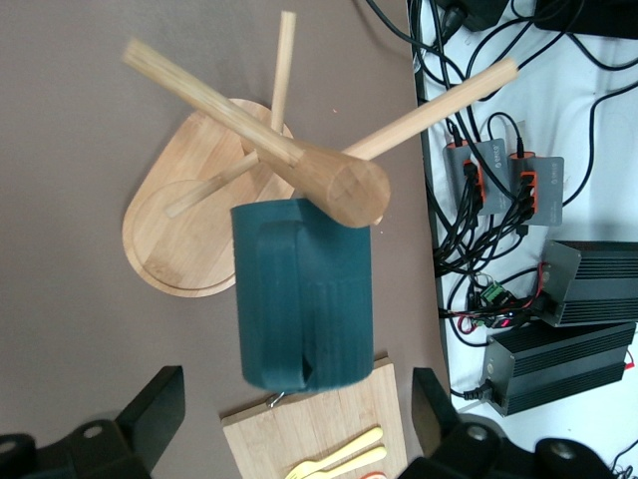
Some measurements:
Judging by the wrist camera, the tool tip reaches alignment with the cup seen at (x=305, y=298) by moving up.
